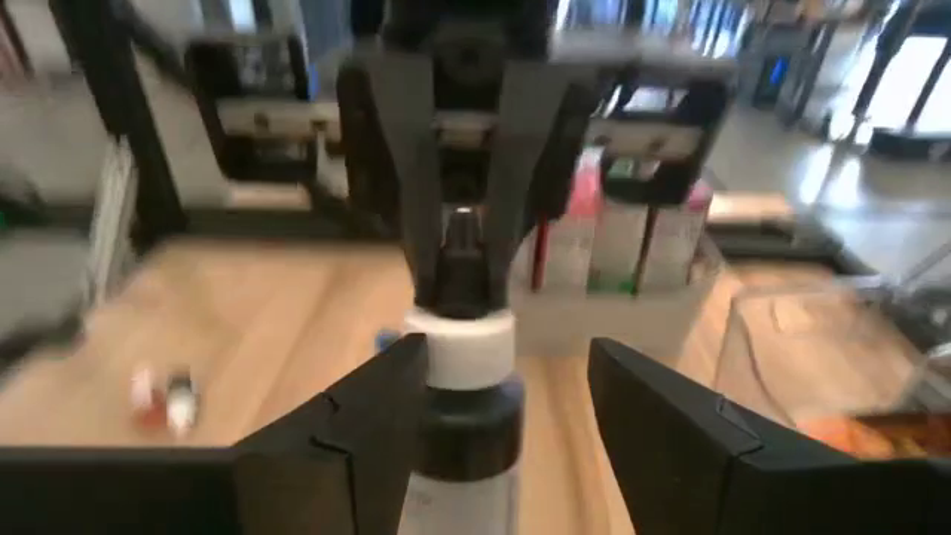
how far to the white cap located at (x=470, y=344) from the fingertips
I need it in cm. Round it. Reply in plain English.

Close to 1 cm.

